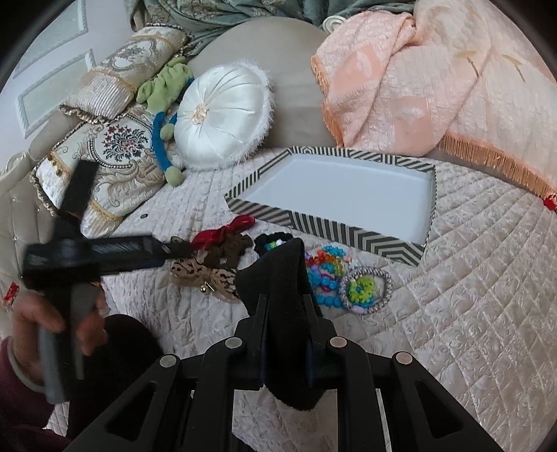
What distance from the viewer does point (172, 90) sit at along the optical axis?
624 millimetres

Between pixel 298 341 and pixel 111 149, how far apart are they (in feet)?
2.759

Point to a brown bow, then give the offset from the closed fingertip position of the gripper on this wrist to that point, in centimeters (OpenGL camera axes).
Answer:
(226,249), offset (-7.4, 3.3, -15.8)

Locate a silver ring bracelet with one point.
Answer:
[366,288]

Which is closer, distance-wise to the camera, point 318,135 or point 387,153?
point 387,153

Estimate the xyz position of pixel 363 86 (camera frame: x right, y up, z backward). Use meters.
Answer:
(0.191, 0.370, -0.366)

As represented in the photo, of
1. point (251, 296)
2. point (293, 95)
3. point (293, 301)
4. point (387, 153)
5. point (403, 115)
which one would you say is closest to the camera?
point (293, 301)

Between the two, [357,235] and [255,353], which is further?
[357,235]

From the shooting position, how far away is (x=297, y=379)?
3.47 inches

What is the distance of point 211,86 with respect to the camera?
0.487m

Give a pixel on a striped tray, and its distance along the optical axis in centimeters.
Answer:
[354,237], 24.8 centimeters

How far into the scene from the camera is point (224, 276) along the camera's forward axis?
262 mm

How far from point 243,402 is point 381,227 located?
0.896 feet

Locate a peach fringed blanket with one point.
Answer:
(434,80)

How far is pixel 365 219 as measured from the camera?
293mm

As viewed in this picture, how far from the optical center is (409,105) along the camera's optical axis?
1.113 ft

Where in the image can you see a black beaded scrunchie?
(272, 241)

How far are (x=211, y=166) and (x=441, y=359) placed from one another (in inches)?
26.52

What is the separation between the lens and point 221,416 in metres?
0.041

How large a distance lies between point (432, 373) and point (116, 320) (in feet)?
1.297

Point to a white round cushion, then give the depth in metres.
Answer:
(222, 115), 0.501 metres

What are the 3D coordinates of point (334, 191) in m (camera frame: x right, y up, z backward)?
(0.095, 0.098, -0.361)

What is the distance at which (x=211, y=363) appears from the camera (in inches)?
2.40
